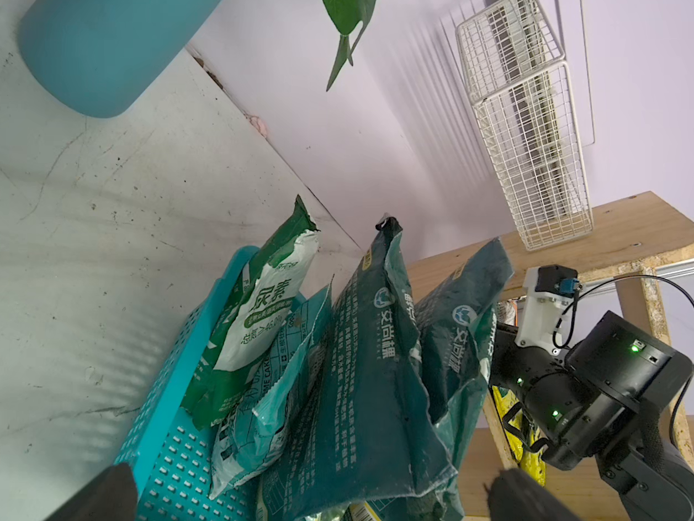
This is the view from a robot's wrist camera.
Input: What's the distance between the point at (628, 168) and the point at (342, 457) (centimeters)?
Output: 68.1cm
Input: Estimate the distance between the camera and the point at (528, 463). Measure in centimeters.
Output: 59.0cm
Input: Which one's nearer, the point at (628, 168) or the point at (169, 80)?
Output: The point at (169, 80)
Input: Tell me how far it is between the point at (169, 80) and the point at (528, 463). Measure in centimeters.
Output: 72.5cm
Input: Looking at this photo, what's the depth of the point at (219, 240) (centimeters)?
Output: 46.2cm
